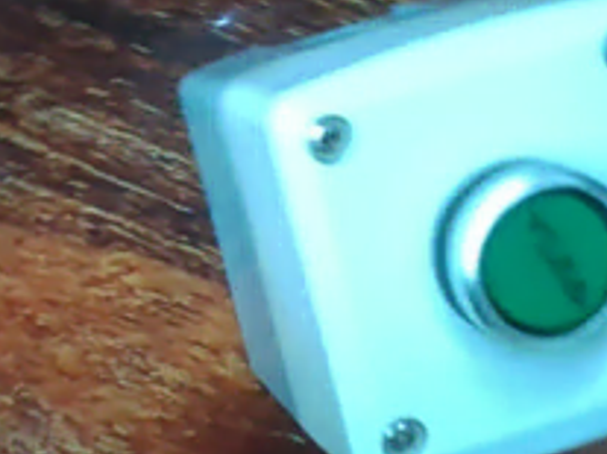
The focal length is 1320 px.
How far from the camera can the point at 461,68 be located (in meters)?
0.218

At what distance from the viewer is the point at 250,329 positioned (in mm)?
276

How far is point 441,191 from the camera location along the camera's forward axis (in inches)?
8.62

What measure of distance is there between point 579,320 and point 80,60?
11.6 centimetres

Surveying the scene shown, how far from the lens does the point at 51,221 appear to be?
27.5 centimetres

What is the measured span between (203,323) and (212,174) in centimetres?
3.8

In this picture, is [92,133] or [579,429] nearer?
[579,429]

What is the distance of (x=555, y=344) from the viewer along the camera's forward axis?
229 mm

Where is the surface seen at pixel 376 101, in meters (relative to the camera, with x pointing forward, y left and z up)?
(0.215, -0.012, 0.020)

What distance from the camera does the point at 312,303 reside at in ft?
0.718

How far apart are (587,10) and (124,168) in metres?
0.103

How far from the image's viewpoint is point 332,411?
22.8 cm

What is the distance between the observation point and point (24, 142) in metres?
0.271

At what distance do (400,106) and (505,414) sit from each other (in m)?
0.056

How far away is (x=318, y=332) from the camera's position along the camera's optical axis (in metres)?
0.220

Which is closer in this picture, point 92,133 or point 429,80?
point 429,80

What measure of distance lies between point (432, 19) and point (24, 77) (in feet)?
0.280

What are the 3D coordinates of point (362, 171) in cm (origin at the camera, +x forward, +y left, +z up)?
(21.5, -0.9, 0.9)

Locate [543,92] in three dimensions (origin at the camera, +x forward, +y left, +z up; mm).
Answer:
(222, -39, 22)

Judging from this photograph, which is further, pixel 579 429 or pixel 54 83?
pixel 54 83

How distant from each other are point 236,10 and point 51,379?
0.290 ft
